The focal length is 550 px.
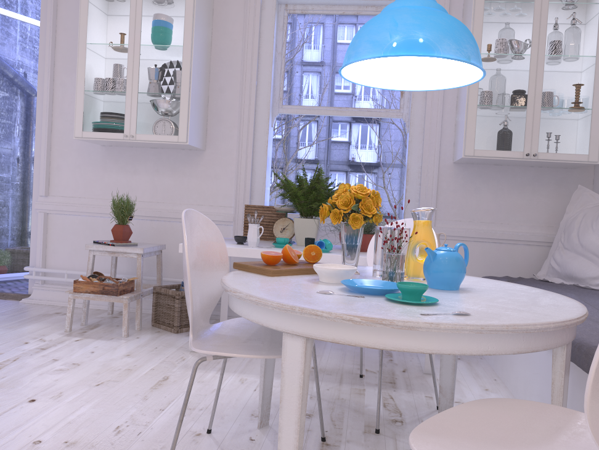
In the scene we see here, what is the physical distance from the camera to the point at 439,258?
5.81ft

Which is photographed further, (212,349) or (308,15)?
(308,15)

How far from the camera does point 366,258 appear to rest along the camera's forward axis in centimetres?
276

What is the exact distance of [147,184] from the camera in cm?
413

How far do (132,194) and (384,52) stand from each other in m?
2.75

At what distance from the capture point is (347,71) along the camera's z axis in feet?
7.42

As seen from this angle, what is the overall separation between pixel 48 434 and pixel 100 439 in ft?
0.62

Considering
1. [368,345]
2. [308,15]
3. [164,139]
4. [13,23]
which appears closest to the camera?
[368,345]

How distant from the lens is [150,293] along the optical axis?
3.72 meters

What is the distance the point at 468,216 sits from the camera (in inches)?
151

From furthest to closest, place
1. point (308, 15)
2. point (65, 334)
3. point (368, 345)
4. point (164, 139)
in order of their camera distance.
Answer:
point (308, 15) > point (164, 139) > point (65, 334) > point (368, 345)

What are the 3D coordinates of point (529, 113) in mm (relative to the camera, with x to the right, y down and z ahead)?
(1431, -693, 3385)

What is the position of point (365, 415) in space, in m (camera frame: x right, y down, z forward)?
(0.28, 0.81, 2.33)

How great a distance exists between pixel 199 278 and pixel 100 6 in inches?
106

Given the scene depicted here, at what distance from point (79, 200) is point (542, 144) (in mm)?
3312

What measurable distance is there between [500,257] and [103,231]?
9.60 feet

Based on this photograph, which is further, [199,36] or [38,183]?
[38,183]

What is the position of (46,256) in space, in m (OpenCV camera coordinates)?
(-1.96, 0.24, 4.25)

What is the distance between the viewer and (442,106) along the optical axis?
3816 mm

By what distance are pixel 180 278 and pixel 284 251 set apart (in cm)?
229

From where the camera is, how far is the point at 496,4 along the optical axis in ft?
11.1

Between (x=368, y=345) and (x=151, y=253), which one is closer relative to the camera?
(x=368, y=345)

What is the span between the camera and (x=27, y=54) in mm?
5056
